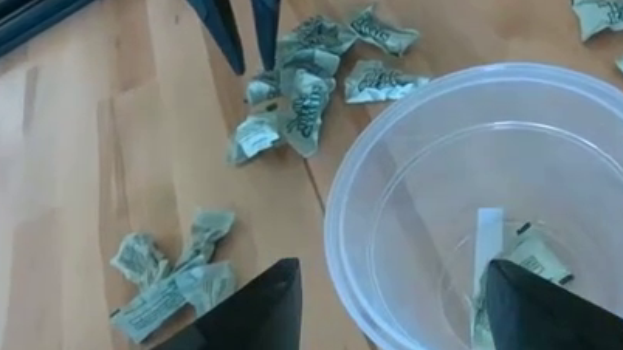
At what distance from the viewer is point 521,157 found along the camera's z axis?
0.587 ft

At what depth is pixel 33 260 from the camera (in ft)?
1.14

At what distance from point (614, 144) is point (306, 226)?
0.16 meters

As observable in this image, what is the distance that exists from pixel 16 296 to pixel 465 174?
300 millimetres

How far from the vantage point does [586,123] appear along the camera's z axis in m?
0.15

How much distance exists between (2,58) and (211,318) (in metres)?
0.54

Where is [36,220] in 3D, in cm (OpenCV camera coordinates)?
(-19.3, 3.3, 36.6)

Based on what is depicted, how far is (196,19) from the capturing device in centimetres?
41.4

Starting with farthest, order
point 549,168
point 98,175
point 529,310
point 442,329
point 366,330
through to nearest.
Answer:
point 98,175 → point 442,329 → point 549,168 → point 366,330 → point 529,310

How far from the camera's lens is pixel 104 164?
1.204 ft

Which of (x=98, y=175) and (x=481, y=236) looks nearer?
(x=481, y=236)

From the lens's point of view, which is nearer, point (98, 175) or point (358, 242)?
point (358, 242)

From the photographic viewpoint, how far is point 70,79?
0.44 metres

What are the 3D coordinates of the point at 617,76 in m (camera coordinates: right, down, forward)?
(0.153, -0.049, 0.241)

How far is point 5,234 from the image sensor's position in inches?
14.67

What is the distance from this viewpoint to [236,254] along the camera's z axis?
28.1cm

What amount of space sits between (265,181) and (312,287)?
0.248 feet

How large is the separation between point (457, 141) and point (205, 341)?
0.14m

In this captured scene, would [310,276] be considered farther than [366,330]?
Yes

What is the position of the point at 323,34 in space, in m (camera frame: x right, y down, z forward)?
(0.008, -0.091, 0.331)

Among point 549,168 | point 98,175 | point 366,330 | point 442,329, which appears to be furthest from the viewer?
point 98,175

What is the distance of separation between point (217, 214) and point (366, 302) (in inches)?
6.31

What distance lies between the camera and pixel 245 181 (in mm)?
305
